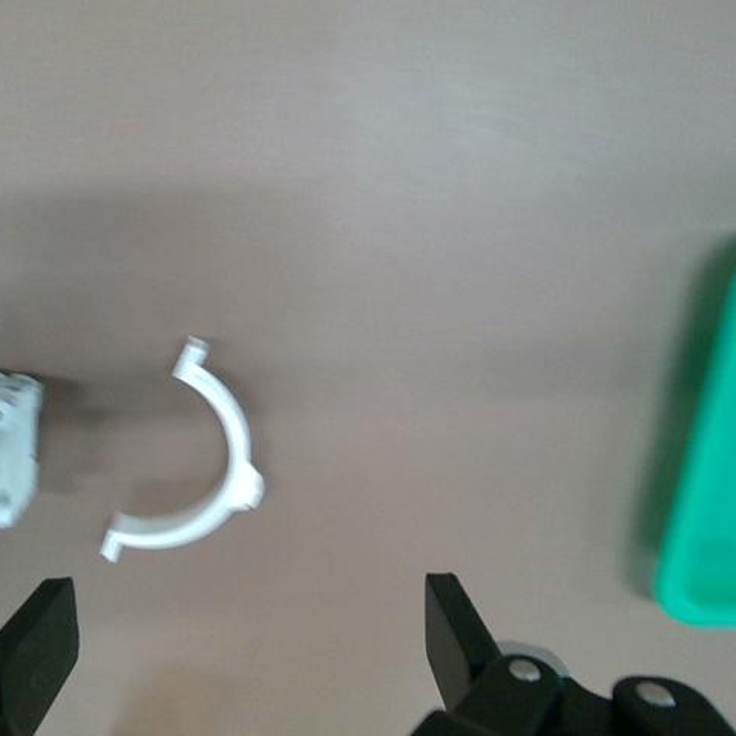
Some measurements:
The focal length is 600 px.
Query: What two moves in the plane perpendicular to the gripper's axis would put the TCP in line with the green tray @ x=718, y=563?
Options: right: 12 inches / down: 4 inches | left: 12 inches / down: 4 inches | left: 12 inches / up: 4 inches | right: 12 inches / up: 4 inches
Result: right: 12 inches / down: 4 inches
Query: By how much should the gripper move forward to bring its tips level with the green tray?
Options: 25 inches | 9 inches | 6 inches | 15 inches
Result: 9 inches
